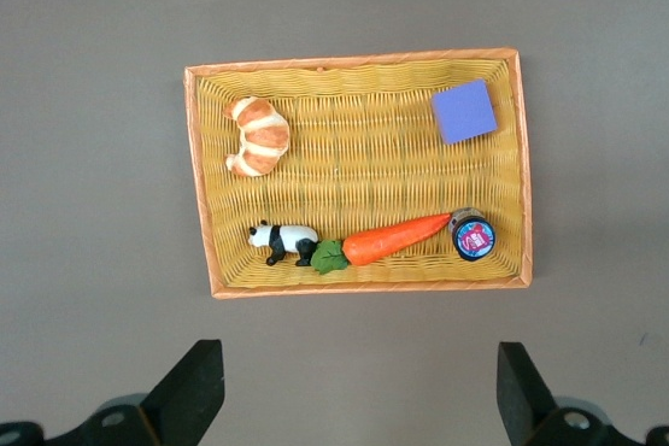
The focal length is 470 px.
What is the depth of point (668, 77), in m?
0.587
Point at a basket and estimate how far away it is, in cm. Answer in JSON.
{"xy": [368, 163], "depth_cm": 60.9}
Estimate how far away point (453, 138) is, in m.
0.540
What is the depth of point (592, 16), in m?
0.582
